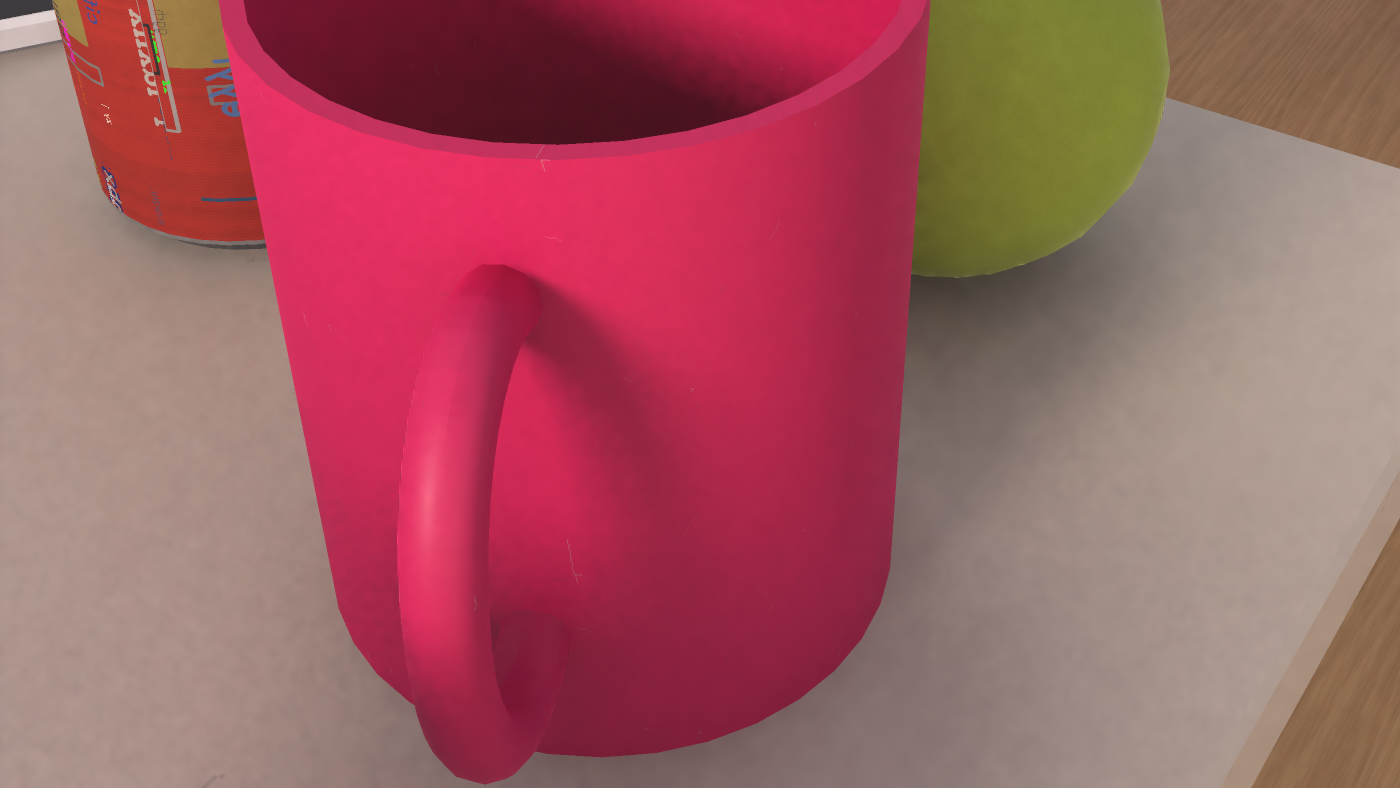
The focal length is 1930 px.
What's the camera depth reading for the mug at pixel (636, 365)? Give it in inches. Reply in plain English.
I'd estimate 9.1 inches.
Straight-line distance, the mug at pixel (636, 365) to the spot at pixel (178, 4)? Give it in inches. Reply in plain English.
approx 5.8 inches
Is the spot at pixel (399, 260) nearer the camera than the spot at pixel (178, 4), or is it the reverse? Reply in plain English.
The nearer one is the spot at pixel (399, 260).
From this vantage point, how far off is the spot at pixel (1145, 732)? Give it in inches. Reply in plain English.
It's 11.0 inches away.
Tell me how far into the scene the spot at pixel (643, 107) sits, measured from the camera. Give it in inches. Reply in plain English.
Roughly 12.1 inches.
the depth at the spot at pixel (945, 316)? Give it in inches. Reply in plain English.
Approximately 13.9 inches.
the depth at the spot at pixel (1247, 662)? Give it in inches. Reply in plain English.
The camera is 11.4 inches from the spot at pixel (1247, 662).
